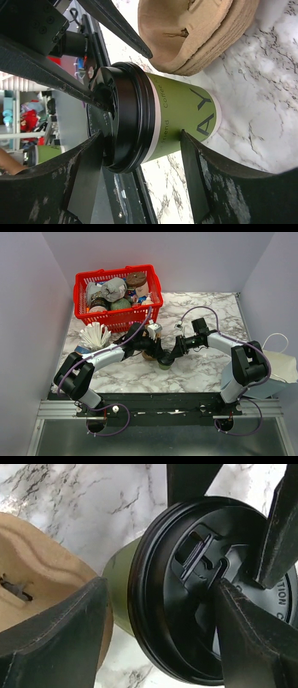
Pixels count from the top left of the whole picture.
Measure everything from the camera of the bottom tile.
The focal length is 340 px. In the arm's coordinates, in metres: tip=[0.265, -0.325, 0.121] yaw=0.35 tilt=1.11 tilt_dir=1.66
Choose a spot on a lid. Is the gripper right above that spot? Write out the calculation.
Lid: at (184, 592)
Going straight down, the gripper lands at: (159, 587)
Gap right in the picture ≈ 0.005 m
Gap up in the picture ≈ -0.003 m
Picture right, in the arm's axes = (cos(yaw), sin(yaw)) = (cos(0.35), sin(0.35)) = (0.939, 0.343)
Picture up, in the arm's axes = (-sin(yaw), cos(yaw)) = (-0.343, 0.939)
Move = gap right × picture right + gap up × picture up = 0.005 × (0.939, 0.343) + (-0.003) × (-0.343, 0.939) = (0.006, -0.001) m
Target = tip + move = (0.265, -0.325) + (0.006, -0.001) = (0.271, -0.326) m
Distance to move = √(0.006² + (-0.001)²) = 0.006 m
Lined up (within 0.02 m)? 0.006 < 0.02, so yes
